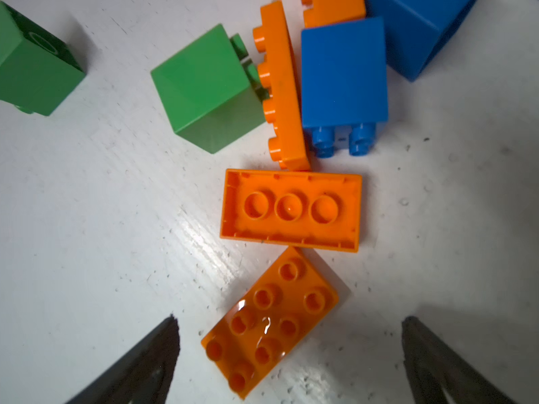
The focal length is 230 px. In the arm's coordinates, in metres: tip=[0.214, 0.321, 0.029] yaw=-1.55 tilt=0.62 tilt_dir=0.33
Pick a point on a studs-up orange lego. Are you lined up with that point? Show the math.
Studs-up orange lego: pixel (269, 325)
Spot straight below the gripper: (291, 321)
Offset right in the picture ≈ -0.010 m
Offset up in the picture ≈ -0.003 m
Picture right, in the arm's axes = (cos(yaw), sin(yaw)) = (cos(-1.55), sin(-1.55)) = (0.021, -1.000)
Picture up, in the arm's axes = (-sin(yaw), cos(yaw)) = (1.000, 0.021)
Move = offset right * picture right + offset up * picture up = -0.010 * (0.021, -1.000) + (-0.003) * (1.000, 0.021) = (-0.003, 0.010) m
New position = tip + move = (0.214, 0.321) + (-0.003, 0.010) = (0.211, 0.331) m
Distance to move = sqrt((-0.003)^2 + 0.010^2) = 0.010 m
Lined up (within 0.02 m)? 0.010 < 0.02, so yes
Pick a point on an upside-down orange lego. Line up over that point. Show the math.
Upside-down orange lego: pixel (290, 210)
Spot straight below the gripper: (291, 321)
Offset right in the picture ≈ 0.000 m
Offset up in the picture ≈ 0.047 m
Picture right, in the arm's axes = (cos(yaw), sin(yaw)) = (cos(-1.55), sin(-1.55)) = (0.021, -1.000)
Picture up, in the arm's axes = (-sin(yaw), cos(yaw)) = (1.000, 0.021)
Move = offset right * picture right + offset up * picture up = 0.000 * (0.021, -1.000) + 0.047 * (1.000, 0.021) = (0.047, 0.001) m
New position = tip + move = (0.214, 0.321) + (0.047, 0.001) = (0.261, 0.322) m
Distance to move = sqrt(0.047^2 + 0.001^2) = 0.047 m
Lined up to begin with (within 0.02 m)? 0.047 >= 0.02, so no
